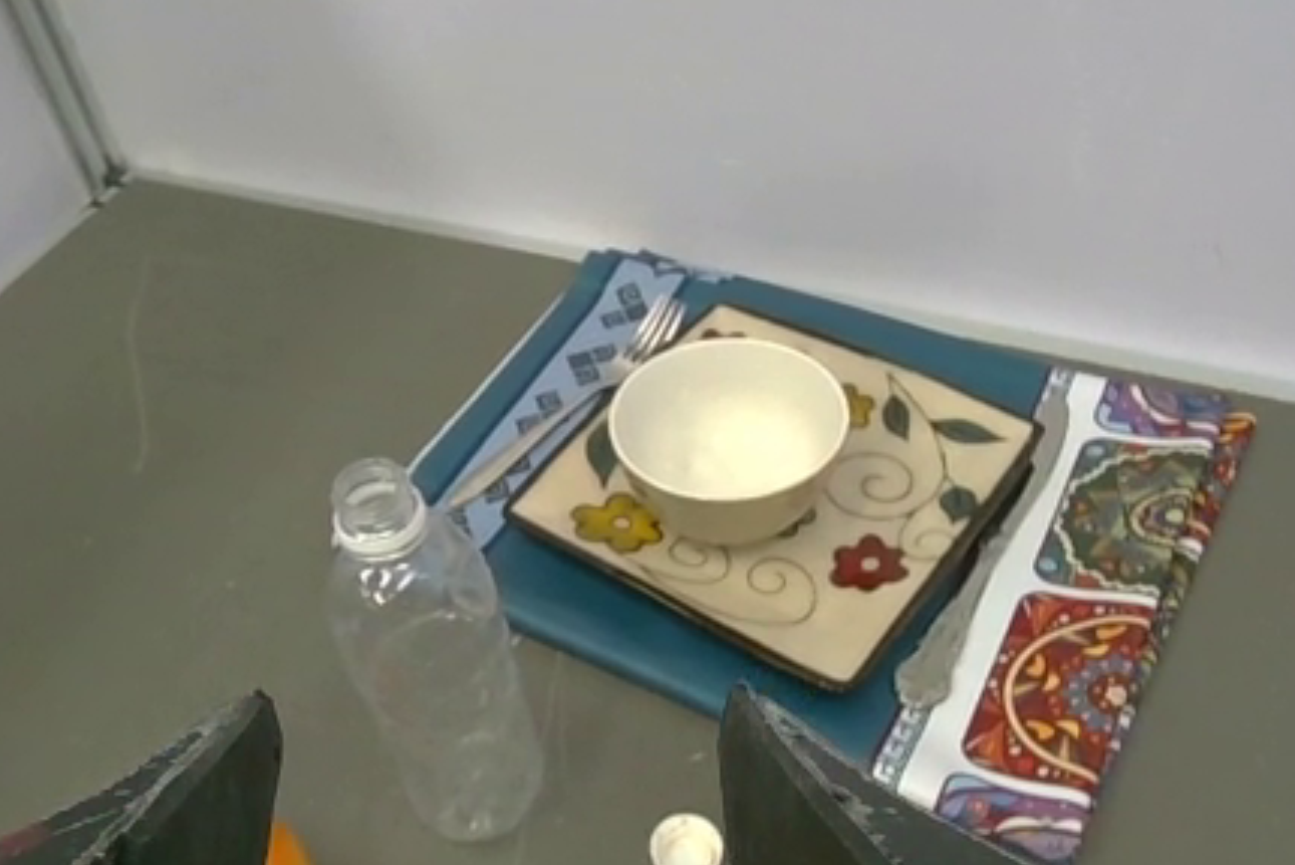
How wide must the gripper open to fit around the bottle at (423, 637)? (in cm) Probably around 6.2 centimetres.
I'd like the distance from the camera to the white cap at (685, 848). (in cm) It's 51.0 centimetres away.
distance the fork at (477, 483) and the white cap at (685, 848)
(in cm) I'd say 25.4 centimetres.
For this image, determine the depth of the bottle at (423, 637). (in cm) About 42.0 centimetres.
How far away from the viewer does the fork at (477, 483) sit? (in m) 0.675 metres.
